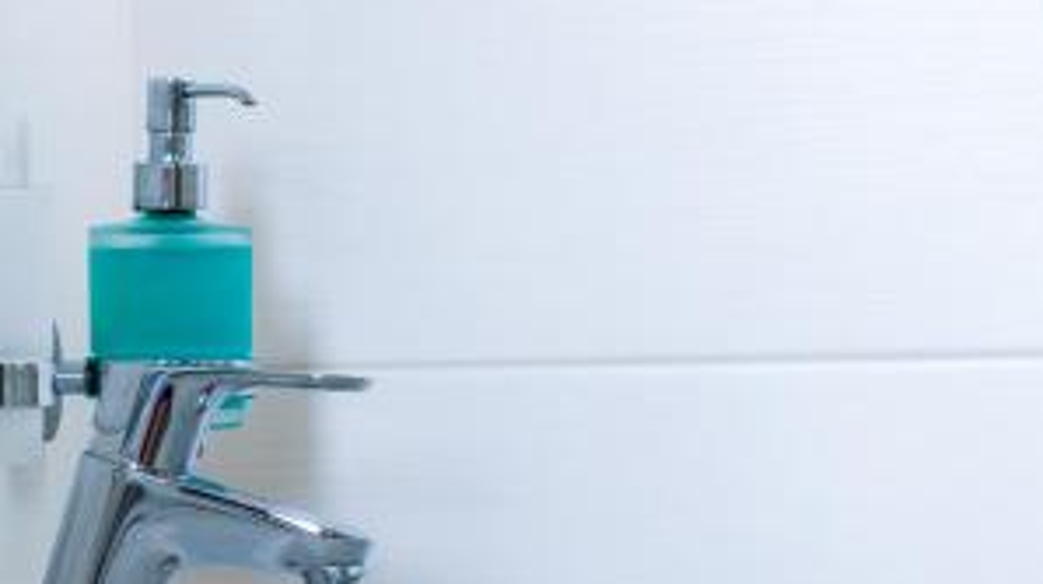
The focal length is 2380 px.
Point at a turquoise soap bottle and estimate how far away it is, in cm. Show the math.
Location: (173, 250)
Opposite edges: (169, 358), (180, 78)
Size in the image = √((180 - 169)² + (358 - 78)²) = 280 px
True size ≈ 13.1 cm
Distance = focal length × true size / size in the image = 2380 × 13.1 / 280 = 111.3 cm
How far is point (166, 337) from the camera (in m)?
1.107
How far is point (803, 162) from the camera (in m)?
1.263
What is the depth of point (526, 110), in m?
1.286
